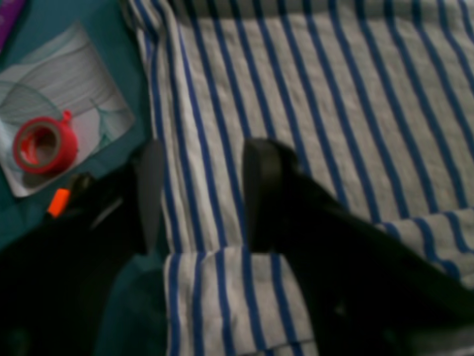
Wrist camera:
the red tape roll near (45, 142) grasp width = 0.05 m.
